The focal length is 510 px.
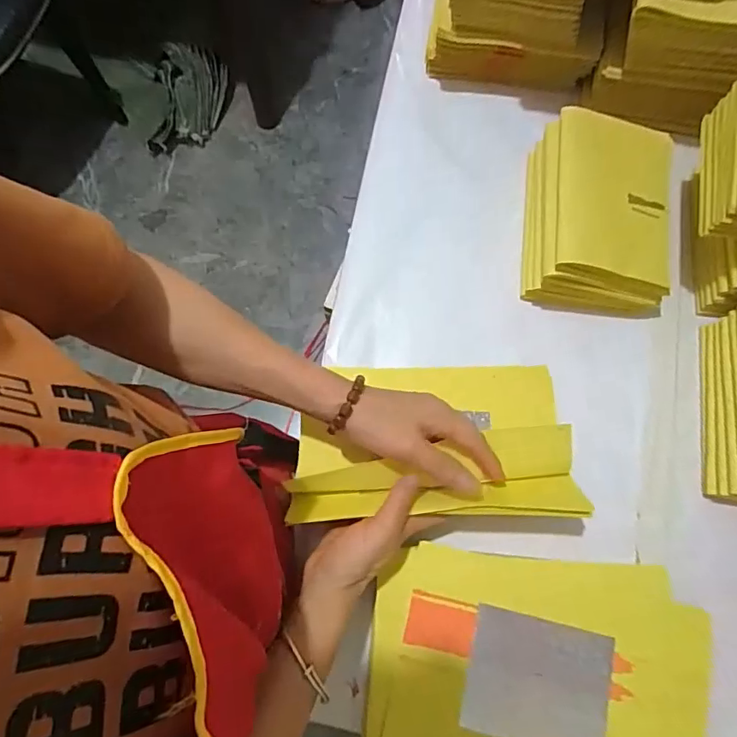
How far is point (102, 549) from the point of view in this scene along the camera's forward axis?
7.26 inches

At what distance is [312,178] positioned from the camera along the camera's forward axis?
5.199 ft

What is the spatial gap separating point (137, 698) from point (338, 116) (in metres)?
1.74

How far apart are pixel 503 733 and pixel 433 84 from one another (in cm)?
61.7

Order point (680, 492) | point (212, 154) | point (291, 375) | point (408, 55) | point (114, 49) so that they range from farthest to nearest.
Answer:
point (114, 49), point (212, 154), point (408, 55), point (680, 492), point (291, 375)

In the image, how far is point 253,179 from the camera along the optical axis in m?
1.61

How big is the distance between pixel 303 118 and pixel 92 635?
1752 millimetres

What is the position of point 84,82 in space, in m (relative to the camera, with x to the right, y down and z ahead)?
(-0.930, -0.935, 1.653)

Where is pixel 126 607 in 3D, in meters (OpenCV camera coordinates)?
(-0.091, 0.090, 0.191)

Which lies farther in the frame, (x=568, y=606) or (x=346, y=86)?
(x=346, y=86)

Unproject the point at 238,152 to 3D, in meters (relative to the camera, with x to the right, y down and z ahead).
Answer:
(-0.415, -0.691, 1.618)

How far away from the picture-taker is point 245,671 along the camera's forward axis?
0.24 m

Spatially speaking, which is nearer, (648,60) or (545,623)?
(545,623)

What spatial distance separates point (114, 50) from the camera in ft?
6.82

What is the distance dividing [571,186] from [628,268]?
0.293 feet

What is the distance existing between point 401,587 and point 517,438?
14.7cm

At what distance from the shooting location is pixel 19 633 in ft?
0.52

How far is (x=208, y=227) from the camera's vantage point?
61.34 inches

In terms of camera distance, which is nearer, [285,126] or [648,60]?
[648,60]

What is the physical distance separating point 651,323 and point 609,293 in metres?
0.06

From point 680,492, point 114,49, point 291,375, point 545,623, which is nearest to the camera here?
point 291,375

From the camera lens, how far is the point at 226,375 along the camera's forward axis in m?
0.36

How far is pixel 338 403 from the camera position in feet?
1.17
